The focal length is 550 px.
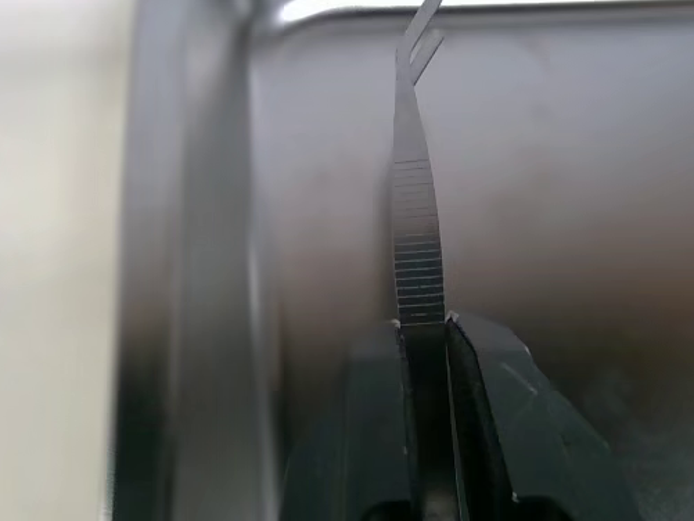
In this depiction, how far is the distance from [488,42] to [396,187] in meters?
0.086

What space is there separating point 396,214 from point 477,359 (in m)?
0.036

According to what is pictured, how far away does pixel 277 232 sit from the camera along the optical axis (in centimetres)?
12.8

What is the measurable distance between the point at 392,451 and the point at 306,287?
0.212 ft

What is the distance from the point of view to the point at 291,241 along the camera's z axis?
5.01 inches

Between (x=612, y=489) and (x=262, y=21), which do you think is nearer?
(x=612, y=489)

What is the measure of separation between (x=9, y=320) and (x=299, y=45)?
0.338 feet

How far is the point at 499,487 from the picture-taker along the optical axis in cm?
5.8

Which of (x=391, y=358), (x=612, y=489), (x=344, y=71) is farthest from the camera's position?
(x=344, y=71)

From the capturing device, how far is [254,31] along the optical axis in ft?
0.477

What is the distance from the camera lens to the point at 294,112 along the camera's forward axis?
0.488 feet

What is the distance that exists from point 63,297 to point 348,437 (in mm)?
96

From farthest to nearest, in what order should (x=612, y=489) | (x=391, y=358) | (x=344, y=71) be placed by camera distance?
(x=344, y=71), (x=391, y=358), (x=612, y=489)

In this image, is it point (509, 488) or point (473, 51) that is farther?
point (473, 51)

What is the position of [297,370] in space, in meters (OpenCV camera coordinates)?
(-0.010, 0.023, 0.112)

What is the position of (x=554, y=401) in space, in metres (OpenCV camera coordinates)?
(0.026, 0.018, 0.066)

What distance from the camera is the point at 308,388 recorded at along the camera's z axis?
11.0 cm

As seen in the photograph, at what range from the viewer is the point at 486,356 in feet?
0.245

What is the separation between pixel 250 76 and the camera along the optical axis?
0.485 feet

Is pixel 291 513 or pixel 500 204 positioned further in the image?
pixel 500 204

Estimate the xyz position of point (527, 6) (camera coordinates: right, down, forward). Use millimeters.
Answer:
(54, -76, 161)

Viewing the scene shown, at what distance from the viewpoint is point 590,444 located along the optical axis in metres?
0.061
